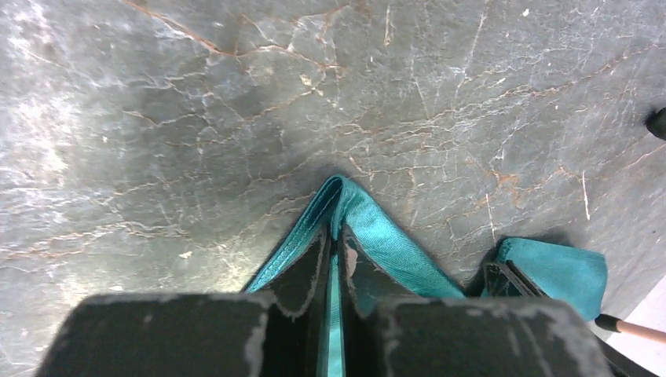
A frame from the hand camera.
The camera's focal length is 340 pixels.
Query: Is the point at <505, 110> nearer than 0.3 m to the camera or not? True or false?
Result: True.
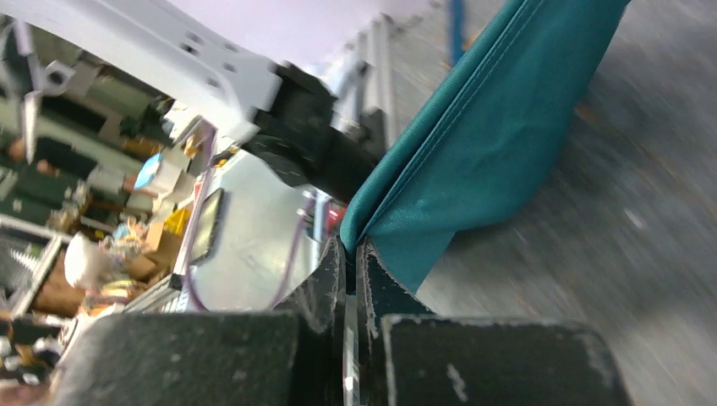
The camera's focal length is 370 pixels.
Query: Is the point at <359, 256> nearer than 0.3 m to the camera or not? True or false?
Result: True.
